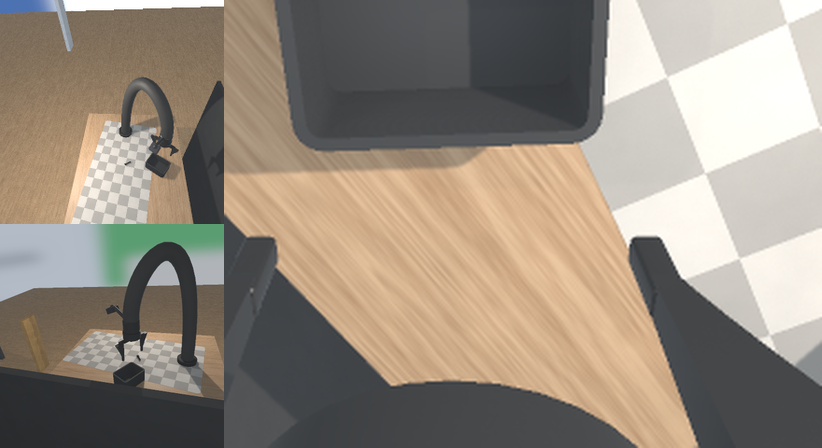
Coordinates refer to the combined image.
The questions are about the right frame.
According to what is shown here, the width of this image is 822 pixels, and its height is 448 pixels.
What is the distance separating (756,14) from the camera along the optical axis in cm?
30.7

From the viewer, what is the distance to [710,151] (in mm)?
340

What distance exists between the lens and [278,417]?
0.594 meters

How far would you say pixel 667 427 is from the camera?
0.433m

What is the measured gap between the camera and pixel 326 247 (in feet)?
1.150

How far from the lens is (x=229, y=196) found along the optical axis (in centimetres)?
33.1

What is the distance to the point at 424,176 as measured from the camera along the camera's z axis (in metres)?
0.334
